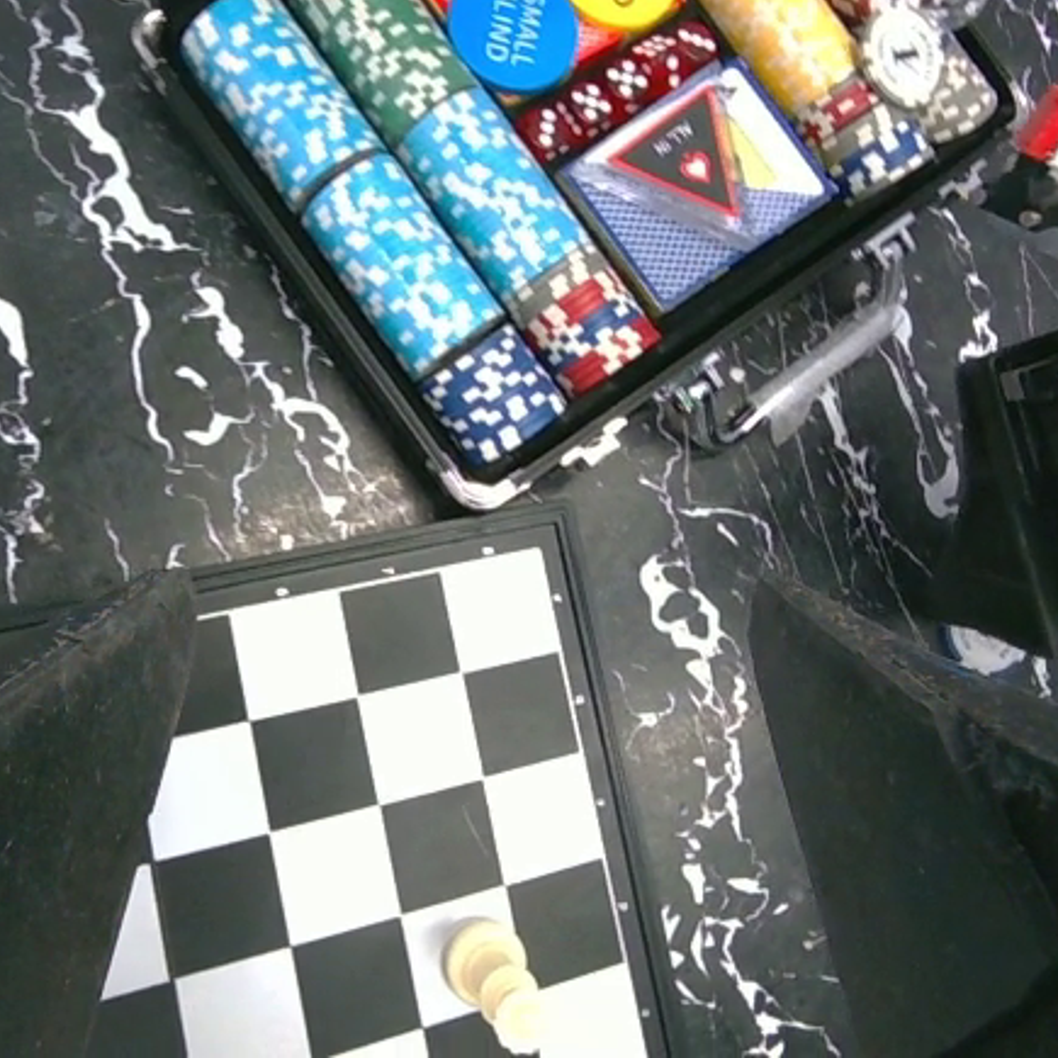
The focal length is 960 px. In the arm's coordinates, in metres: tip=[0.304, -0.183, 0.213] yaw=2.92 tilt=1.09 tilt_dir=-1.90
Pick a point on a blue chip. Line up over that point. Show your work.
Blue chip: at (509, 13)
Spot straight below the gripper: (361, 640)
Gap right in the image ≈ 0.045 m
Gap up in the image ≈ 0.228 m
Image right, in the arm's axes = (cos(yaw), sin(yaw)) = (cos(2.92), sin(2.92)) = (-0.976, 0.220)
Image up, in the arm's axes = (-sin(yaw), cos(yaw)) = (-0.220, -0.976)
Move = gap right × image right + gap up × image up = 0.045 × (-0.976, 0.220) + 0.228 × (-0.220, -0.976) = (-0.094, -0.213) m
Target = tip + move = (0.304, -0.183) + (-0.094, -0.213) = (0.210, -0.396) m
Distance to move = √((-0.094)² + (-0.213)²) = 0.233 m
Already lined up (within 0.02 m)? 0.233 ≥ 0.02, so no
